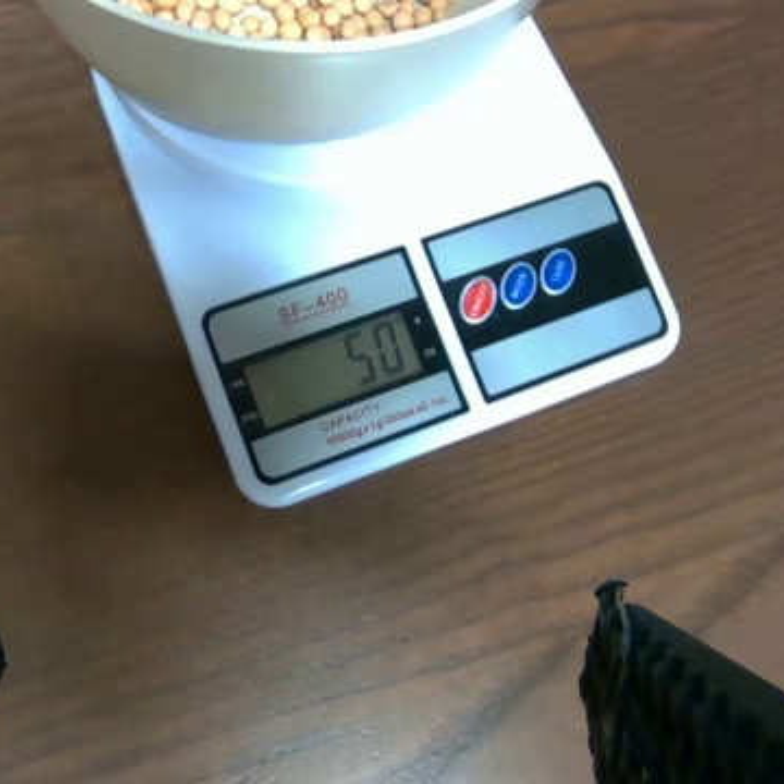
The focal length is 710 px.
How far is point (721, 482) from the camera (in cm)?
23.0
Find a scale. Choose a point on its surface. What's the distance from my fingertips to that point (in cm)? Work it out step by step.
Where the fingertips would meet: pixel (290, 643), depth ≈ 9.5 cm
Scale: pixel (410, 273), depth ≈ 22.1 cm
Forward = object depth − fingertip depth = 22.1 − 9.5 = 12.6 cm
Right of the fingertips ≈ 3.6 cm
Down from the fingertips ≈ -7.1 cm
Total distance = √(forward² + right² + down²) = √(12.6² + 3.6² + (-7.1)²) = 14.9 cm
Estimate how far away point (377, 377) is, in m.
0.22
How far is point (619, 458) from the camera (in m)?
0.23
